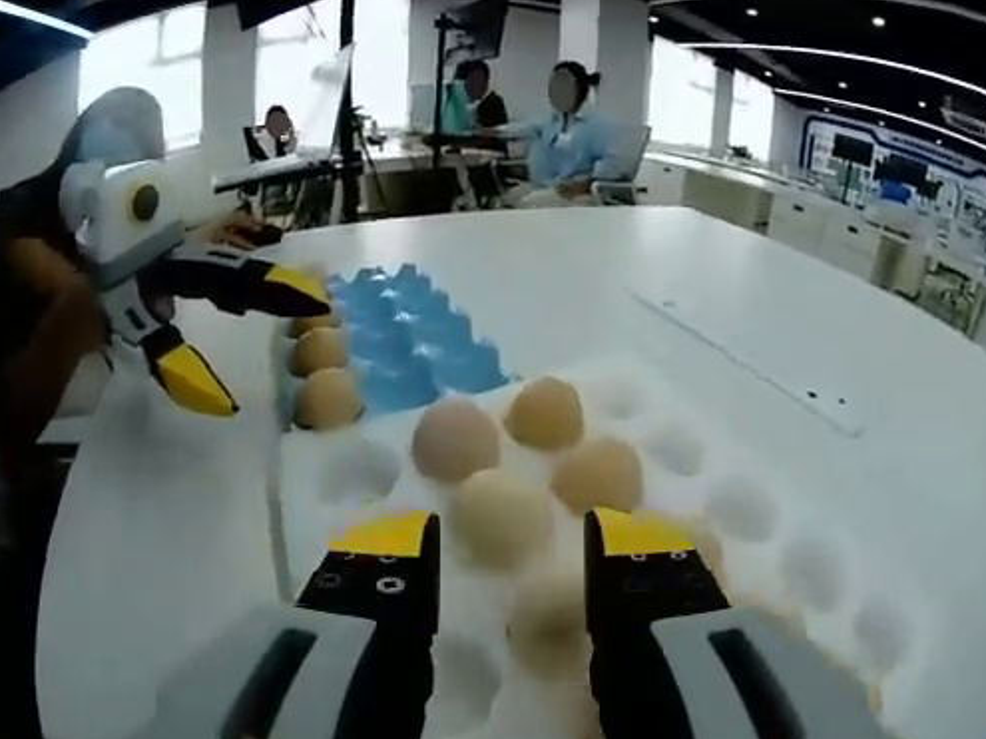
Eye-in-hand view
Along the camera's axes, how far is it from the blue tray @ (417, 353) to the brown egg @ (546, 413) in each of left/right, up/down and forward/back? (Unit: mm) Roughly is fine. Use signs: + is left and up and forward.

[-81, -25, -63]

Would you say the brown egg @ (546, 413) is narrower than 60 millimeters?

Yes

